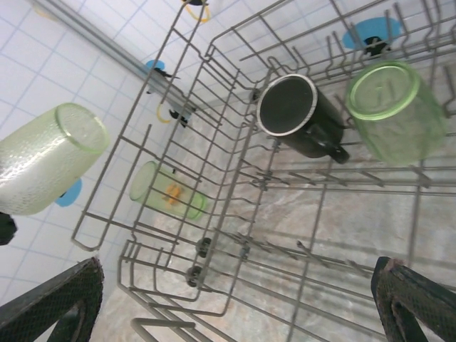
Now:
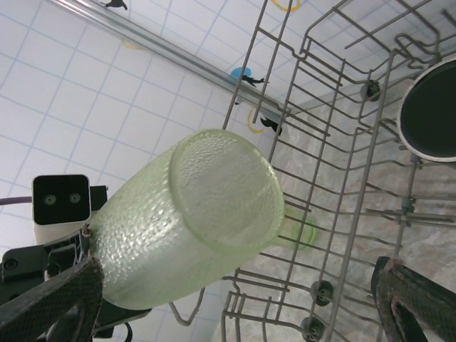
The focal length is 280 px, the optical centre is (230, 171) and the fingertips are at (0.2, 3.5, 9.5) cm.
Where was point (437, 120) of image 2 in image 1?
[279, 111]
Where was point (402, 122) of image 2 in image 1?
[261, 111]
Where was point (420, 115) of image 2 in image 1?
[271, 107]
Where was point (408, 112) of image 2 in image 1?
[265, 104]
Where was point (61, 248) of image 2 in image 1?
out of view
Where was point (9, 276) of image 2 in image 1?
out of view
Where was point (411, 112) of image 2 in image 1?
[266, 104]
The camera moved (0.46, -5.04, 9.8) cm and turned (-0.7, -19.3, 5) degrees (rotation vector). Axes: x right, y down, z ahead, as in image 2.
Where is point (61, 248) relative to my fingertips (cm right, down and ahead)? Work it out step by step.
Same point in image 1: out of view, so can't triangulate
Depth ≈ 18.1 cm
Right of the camera ≈ -11.1 cm
Down from the camera ≈ 5.0 cm
From the fingertips = (right, down, depth) - fingertips = (-11.1, 5.0, 18.1) - (0.2, 3.5, 9.5) = (-11.3, 1.5, 8.6) cm
Would the fingertips close on that exact spot? no
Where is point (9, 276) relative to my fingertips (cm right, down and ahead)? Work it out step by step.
Same point in image 1: out of view, so can't triangulate
Depth ≈ 18.6 cm
Right of the camera ≈ -14.9 cm
Down from the camera ≈ 7.1 cm
From the fingertips = (right, down, depth) - fingertips = (-14.9, 7.1, 18.6) - (0.2, 3.5, 9.5) = (-15.1, 3.6, 9.1) cm
Would the fingertips close on that exact spot? no
